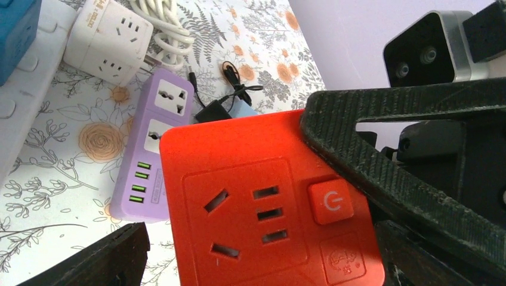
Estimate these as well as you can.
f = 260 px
> how much further does the gripper need to advance to be level with the blue cube plug at pixel (18,35)
(Unit: inches)
4.1 in.
> Could you tell me the side and height adjustment to line the gripper up with the blue cube plug at pixel (18,35) (inches)?
Left 6.1 in, then up 2.5 in.
> Is the white charger at pixel (110,38) to the gripper's left or to its right?
Left.
> in gripper frame, up/down to the white charger at pixel (110,38) (inches)?
Up 2.3 in.
> fingertips to the white charger at pixel (110,38), forward component along the gripper's axis only (inches)?
6.5 in.
